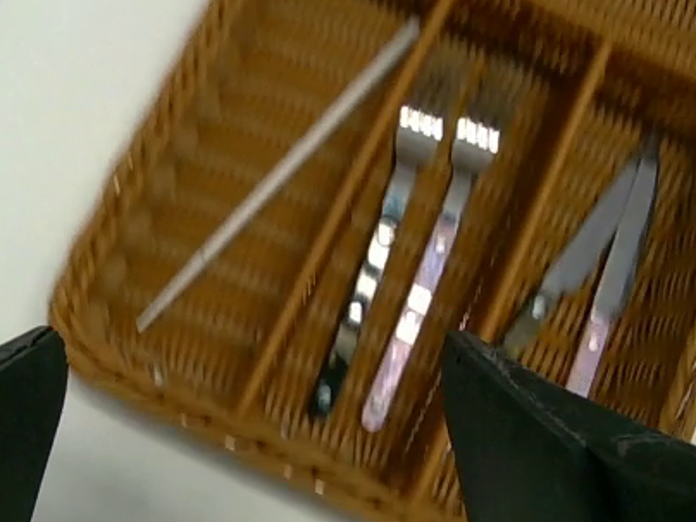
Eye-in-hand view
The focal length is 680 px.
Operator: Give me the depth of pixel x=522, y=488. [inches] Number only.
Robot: 4.0
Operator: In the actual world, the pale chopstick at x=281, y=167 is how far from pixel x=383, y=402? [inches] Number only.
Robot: 5.4
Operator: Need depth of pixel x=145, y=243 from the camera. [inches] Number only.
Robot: 13.9
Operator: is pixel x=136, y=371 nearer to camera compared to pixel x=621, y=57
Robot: Yes
